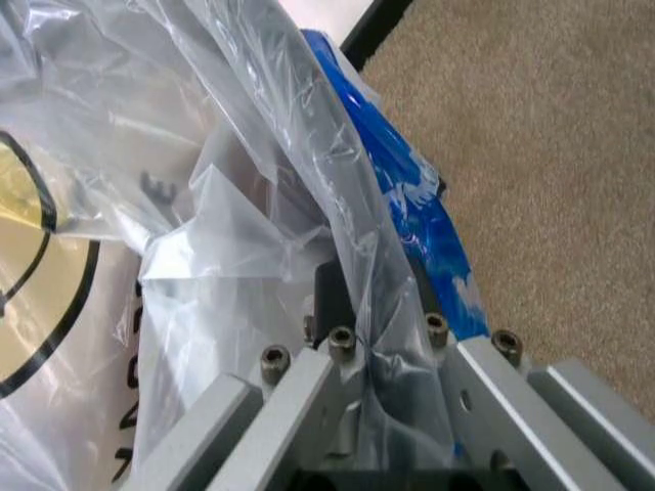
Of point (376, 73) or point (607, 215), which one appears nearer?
point (607, 215)

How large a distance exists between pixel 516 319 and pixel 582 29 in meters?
0.240

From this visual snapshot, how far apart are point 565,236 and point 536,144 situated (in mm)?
82

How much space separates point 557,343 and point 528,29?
0.263 meters

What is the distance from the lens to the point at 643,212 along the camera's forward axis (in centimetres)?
29.5

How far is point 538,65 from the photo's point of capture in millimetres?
366

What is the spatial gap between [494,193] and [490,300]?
0.091 meters

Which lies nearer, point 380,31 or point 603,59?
point 603,59

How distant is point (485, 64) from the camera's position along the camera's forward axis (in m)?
0.401

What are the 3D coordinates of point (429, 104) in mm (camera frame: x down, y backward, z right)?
(-141, -438, 139)

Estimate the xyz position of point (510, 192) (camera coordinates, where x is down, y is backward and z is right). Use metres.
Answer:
(-0.045, -0.365, 0.205)

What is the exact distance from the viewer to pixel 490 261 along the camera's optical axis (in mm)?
363

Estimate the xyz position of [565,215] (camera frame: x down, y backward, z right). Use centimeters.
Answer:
(-2.3, -32.8, 24.0)

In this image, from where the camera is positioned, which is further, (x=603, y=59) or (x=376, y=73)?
(x=376, y=73)

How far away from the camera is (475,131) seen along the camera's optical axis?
0.398 meters

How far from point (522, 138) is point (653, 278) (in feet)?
0.499

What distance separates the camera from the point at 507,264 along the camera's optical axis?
0.351m

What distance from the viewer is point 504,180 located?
0.371 meters

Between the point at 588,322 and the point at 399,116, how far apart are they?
0.931 ft

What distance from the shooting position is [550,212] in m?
0.337

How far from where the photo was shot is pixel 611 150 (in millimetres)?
317
